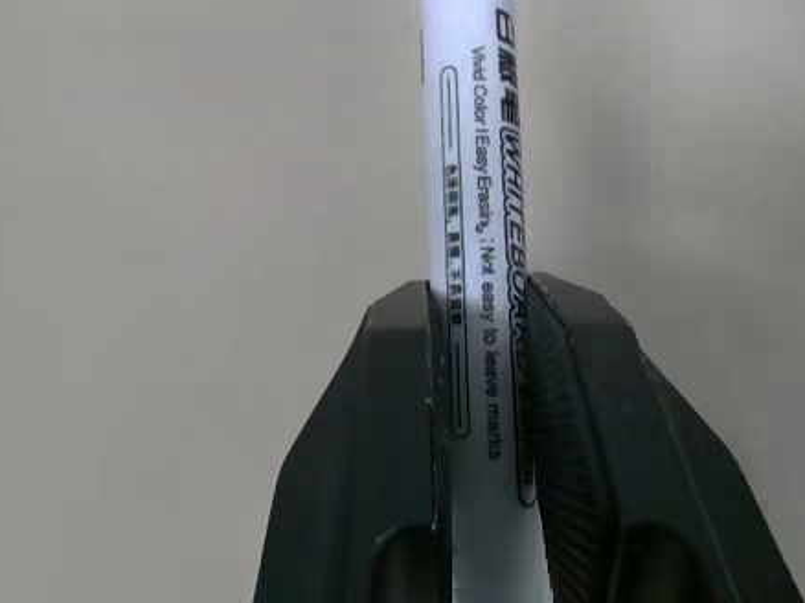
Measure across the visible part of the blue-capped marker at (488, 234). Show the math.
Real size ≈ 1.2 cm
Edges: (428, 238), (523, 233)
Apparent size = √((523 - 428)² + (238 - 233)²) = 95 px
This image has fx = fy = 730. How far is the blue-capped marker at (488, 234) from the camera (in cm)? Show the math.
Distance from the camera = focal length · real size / apparent size = 730 · 1.2 / 95 = 9.2 cm
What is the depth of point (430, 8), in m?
0.095
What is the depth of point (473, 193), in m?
0.090
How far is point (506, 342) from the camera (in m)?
0.087
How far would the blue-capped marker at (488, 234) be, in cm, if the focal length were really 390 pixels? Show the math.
Distance from the camera = focal length · real size / apparent size = 390 · 1.2 / 95 = 4.9 cm
